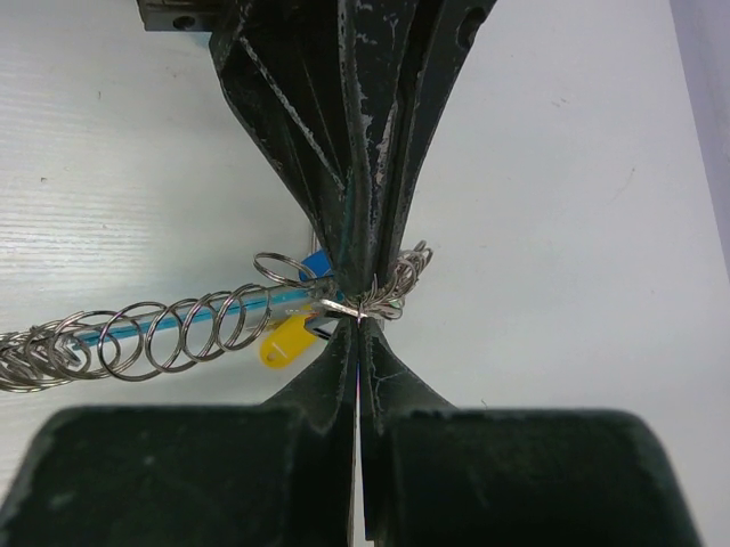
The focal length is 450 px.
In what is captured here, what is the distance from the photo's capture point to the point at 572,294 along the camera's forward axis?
39.2 centimetres

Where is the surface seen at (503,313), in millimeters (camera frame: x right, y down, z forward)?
(110, 31, 352)

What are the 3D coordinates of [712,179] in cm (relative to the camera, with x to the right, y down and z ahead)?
(42.5, -11.7, 53.9)

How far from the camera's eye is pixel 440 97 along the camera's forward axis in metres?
0.11

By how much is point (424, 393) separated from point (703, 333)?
1.728 ft

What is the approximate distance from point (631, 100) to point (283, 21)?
50.5cm

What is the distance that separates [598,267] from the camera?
1.358ft

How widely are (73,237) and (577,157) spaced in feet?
1.37

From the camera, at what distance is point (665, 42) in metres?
0.54

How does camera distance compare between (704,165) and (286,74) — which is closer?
(286,74)

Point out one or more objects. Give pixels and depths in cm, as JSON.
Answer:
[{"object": "yellow tag", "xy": [285, 342], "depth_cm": 25.1}]

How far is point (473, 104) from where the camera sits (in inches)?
14.83

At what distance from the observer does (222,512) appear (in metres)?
0.03

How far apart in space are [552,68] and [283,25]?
0.40 meters

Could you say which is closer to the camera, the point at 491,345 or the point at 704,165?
the point at 491,345

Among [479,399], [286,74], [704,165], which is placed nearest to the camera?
[286,74]

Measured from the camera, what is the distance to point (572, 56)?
451mm

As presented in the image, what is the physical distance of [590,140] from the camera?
441 millimetres
